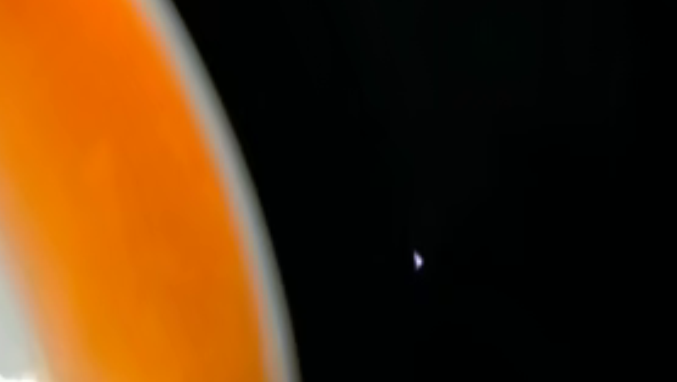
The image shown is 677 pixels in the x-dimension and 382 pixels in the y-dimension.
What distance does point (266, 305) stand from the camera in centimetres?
9.8

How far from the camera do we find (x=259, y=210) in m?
0.097

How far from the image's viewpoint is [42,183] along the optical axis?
0.104 metres

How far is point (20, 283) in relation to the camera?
10.7 cm

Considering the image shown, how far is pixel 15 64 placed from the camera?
0.101m

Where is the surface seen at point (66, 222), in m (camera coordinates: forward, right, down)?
(0.104, -0.037, 0.004)

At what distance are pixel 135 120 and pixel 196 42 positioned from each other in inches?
0.51

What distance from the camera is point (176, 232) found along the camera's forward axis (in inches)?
3.94

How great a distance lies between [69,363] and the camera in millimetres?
108

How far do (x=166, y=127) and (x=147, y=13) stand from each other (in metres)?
0.014

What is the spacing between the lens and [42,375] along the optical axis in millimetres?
110

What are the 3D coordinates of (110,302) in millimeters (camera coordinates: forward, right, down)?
(105, -31, 15)

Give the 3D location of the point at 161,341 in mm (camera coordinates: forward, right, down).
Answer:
(103, -24, 20)

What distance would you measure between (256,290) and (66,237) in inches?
1.12

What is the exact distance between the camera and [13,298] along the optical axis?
0.108 m
